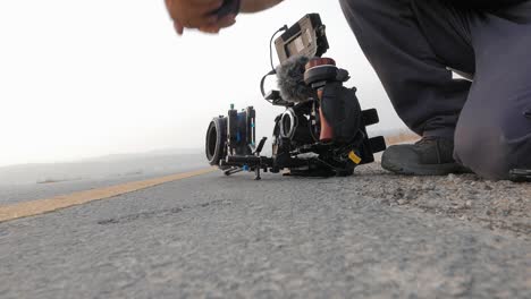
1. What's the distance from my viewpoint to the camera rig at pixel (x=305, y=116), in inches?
54.8
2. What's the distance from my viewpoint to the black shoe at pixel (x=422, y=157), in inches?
48.3
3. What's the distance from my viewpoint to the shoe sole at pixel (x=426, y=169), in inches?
47.8
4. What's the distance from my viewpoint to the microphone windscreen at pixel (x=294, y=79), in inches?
54.2
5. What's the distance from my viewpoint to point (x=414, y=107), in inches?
52.0
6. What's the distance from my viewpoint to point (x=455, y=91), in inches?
51.1
